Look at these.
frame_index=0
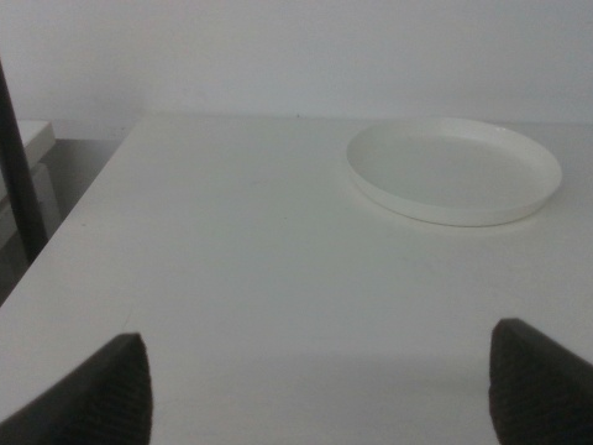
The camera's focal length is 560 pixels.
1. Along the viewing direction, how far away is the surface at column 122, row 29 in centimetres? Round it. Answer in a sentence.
The surface at column 122, row 29 lies at roughly 59 centimetres from the camera.
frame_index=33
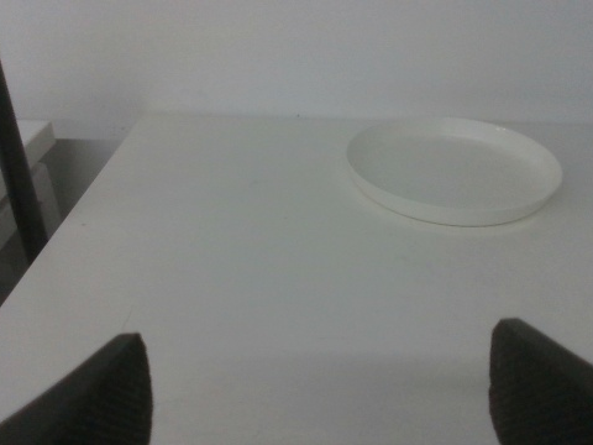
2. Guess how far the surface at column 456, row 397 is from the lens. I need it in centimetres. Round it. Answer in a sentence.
The surface at column 456, row 397 is at a depth of 29 centimetres.
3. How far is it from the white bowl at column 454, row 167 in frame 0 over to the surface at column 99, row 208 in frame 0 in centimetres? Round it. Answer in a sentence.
The distance of the white bowl at column 454, row 167 in frame 0 from the surface at column 99, row 208 in frame 0 is about 31 centimetres.
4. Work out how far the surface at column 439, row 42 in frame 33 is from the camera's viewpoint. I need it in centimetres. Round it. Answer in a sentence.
Looking through the camera, the surface at column 439, row 42 in frame 33 is about 57 centimetres away.
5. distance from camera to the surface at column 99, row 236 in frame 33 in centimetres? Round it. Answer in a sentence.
The photo places the surface at column 99, row 236 in frame 33 at a depth of 43 centimetres.
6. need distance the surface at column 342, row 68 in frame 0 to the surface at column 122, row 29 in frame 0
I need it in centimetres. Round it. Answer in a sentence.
The estimated distance from the surface at column 122, row 29 in frame 0 to the surface at column 342, row 68 in frame 0 is 23 centimetres.
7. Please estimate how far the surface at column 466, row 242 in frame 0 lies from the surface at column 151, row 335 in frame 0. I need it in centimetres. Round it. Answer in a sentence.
The surface at column 466, row 242 in frame 0 and the surface at column 151, row 335 in frame 0 sit about 23 centimetres from each other.
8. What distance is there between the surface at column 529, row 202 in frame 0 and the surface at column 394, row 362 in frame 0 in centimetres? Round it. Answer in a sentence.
The estimated distance from the surface at column 394, row 362 in frame 0 to the surface at column 529, row 202 in frame 0 is 20 centimetres.
